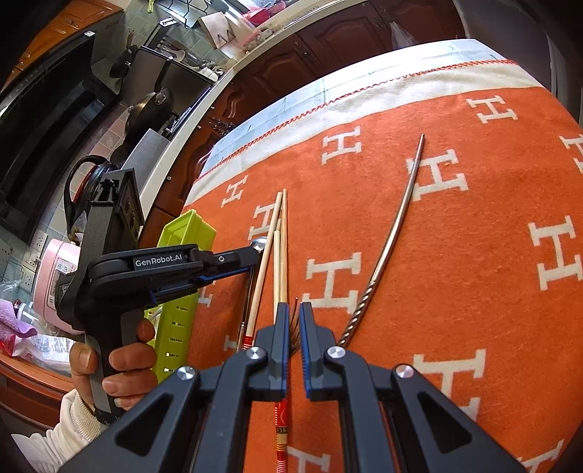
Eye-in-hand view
Depth-wise, which is further back, pixel (323, 416) or pixel (434, 95)?
pixel (434, 95)
Depth-wise, which is further back, pixel (332, 395) or pixel (411, 201)?
pixel (411, 201)
Depth-wise, which is further back, pixel (293, 132) or pixel (408, 260)?
pixel (293, 132)
In this image, is pixel (266, 207) over 50 cm away from the camera?
no
Any idea how far pixel (323, 416) is from pixel (411, 201)? In centimeters, please. Roughly is fine. Just the number.
16
